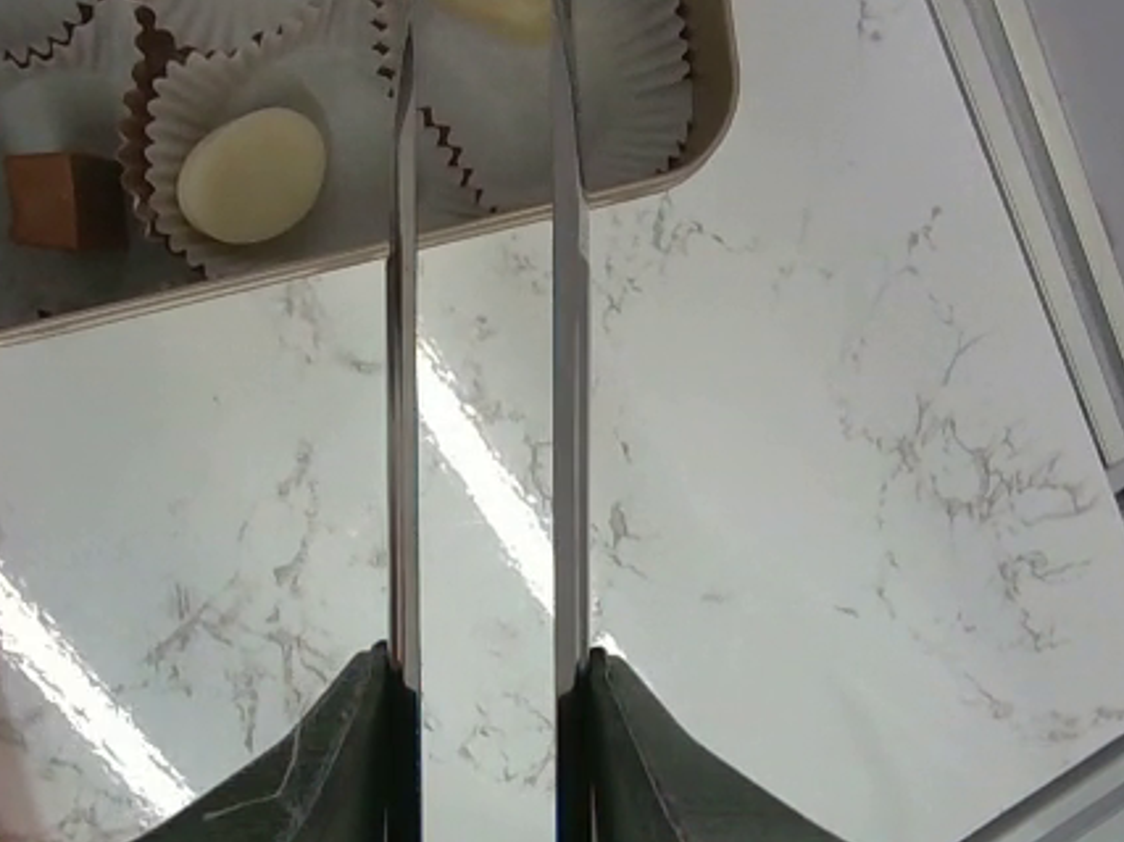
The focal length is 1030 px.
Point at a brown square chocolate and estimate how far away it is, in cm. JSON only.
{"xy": [67, 193], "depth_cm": 21.7}
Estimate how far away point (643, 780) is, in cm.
9.7
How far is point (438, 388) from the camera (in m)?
0.282
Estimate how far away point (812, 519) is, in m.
0.315
